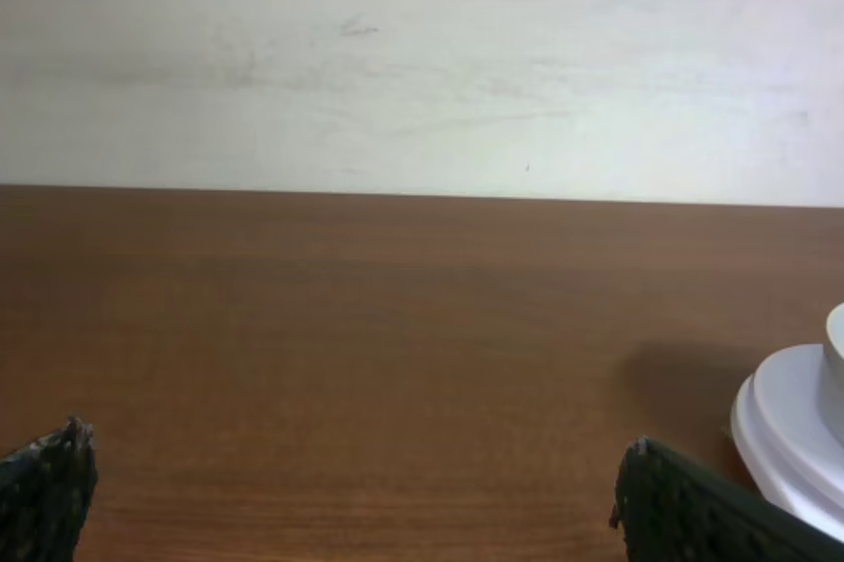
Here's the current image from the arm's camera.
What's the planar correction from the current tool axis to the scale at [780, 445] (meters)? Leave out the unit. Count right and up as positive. +0.205, -0.128
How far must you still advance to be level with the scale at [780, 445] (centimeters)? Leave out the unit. 13.7
